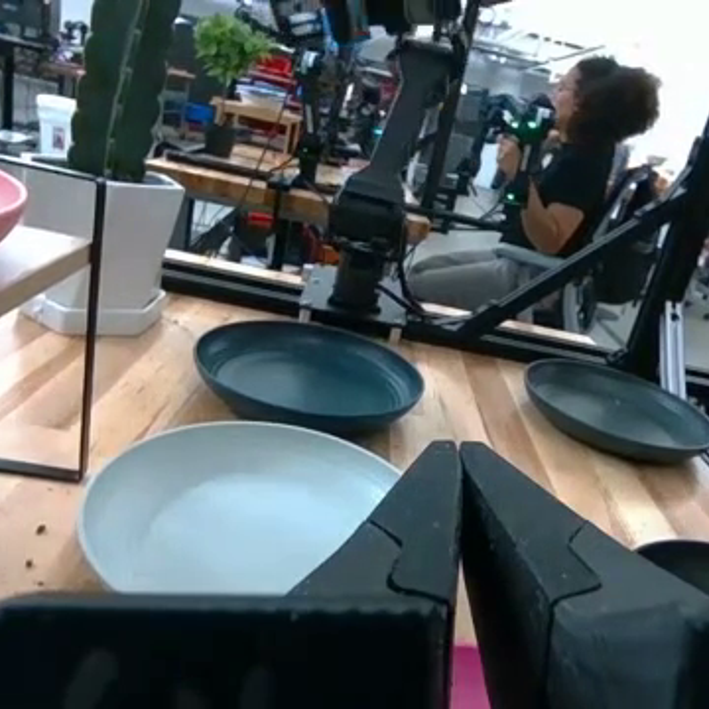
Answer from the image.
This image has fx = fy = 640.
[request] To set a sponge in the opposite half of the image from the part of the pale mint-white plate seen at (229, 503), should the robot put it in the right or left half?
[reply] Right
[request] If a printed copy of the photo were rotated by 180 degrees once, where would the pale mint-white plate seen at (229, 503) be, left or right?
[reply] Right
